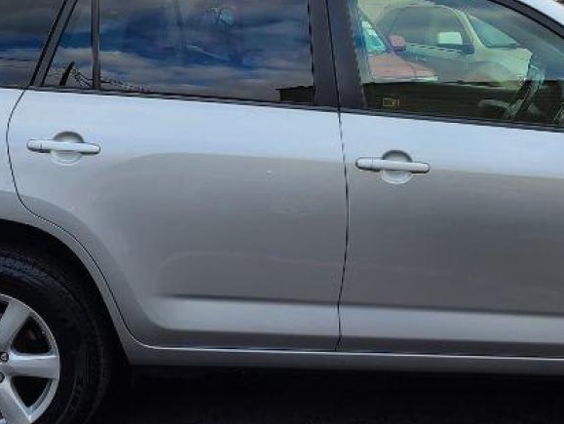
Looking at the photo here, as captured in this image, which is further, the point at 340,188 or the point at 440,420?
the point at 440,420

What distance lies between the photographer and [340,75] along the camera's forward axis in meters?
3.56

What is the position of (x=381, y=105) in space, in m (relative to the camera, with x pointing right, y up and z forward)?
(0.34, 0.36, 3.52)

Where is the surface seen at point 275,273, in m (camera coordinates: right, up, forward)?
(-0.02, -0.20, 3.54)

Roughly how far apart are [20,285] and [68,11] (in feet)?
3.14

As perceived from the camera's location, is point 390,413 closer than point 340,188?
No

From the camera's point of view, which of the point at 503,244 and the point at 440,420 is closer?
the point at 503,244

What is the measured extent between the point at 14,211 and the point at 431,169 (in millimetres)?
1380

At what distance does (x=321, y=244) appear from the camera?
349 cm

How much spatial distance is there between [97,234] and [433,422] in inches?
59.4

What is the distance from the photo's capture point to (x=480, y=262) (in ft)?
11.3

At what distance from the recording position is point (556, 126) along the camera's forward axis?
3.47 meters

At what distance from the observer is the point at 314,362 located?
3.63 m

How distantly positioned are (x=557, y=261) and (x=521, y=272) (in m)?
0.12

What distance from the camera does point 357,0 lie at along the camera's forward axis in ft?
12.0

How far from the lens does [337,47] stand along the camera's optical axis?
3.60m

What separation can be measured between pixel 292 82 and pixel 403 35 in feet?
1.57

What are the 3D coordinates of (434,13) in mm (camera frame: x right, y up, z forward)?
(554, 721, 3745)

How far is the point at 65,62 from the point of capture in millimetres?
3673

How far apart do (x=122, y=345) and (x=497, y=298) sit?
4.23 ft

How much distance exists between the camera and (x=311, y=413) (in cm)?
421
